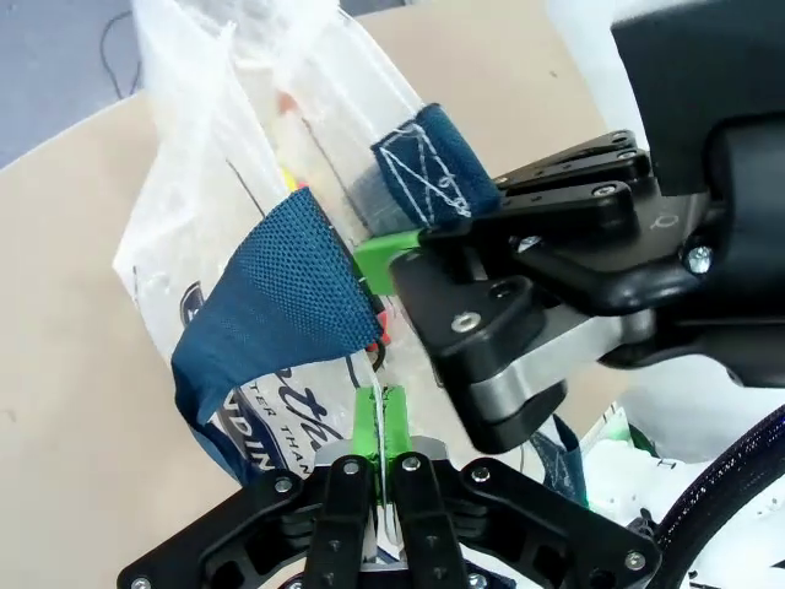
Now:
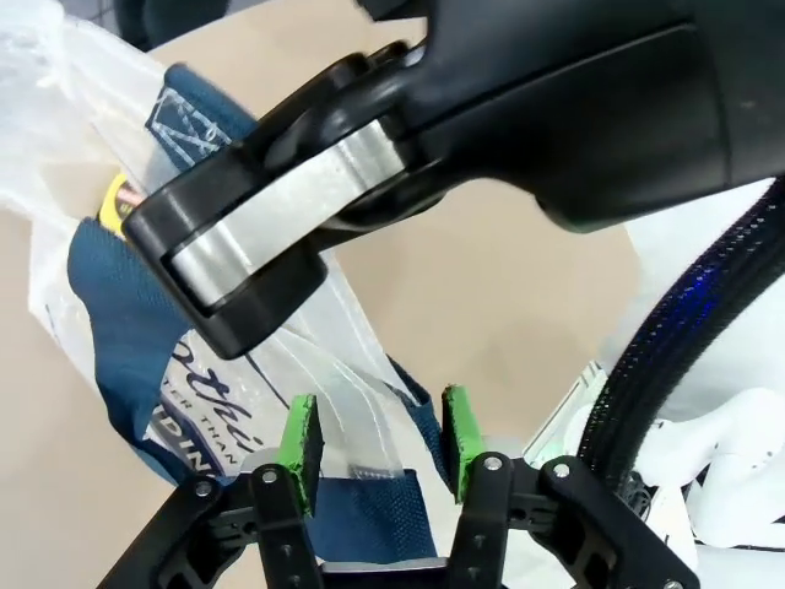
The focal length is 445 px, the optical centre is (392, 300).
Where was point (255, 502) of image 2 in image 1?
on the gripper
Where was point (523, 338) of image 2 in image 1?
hidden
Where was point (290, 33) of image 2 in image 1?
hidden
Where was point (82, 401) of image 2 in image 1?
[129, 394]
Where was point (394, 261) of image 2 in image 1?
hidden
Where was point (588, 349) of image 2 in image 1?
[614, 387]
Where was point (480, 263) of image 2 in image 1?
hidden
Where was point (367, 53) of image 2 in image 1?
hidden
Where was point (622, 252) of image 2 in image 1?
hidden
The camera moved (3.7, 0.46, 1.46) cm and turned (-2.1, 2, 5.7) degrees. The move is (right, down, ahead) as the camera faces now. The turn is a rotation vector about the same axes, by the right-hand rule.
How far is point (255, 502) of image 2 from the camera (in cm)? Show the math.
Match in image 1: it moves with the camera, so can't triangulate
Estimated depth ≈ 9.0 cm
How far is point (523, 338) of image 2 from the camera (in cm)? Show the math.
Match in image 1: hidden, so can't triangulate
Estimated depth ≈ 52.2 cm
